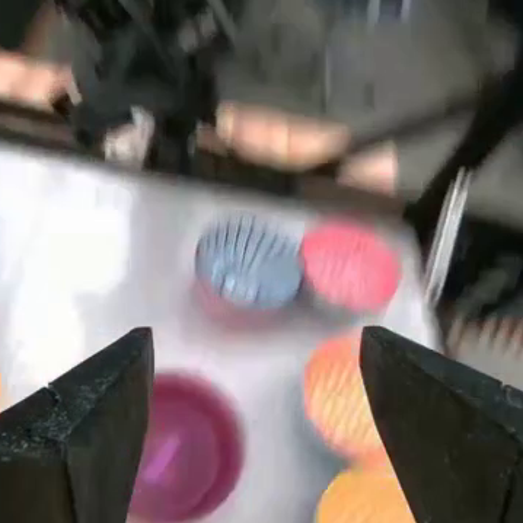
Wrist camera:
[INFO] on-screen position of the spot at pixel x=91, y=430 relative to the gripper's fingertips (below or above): Below.
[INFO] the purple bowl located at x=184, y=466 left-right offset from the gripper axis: Left by 38 mm.
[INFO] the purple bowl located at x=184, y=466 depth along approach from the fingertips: 229 mm.
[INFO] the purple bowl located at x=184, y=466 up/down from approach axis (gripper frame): Down by 249 mm.
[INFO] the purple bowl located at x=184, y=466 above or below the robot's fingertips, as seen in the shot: Below.
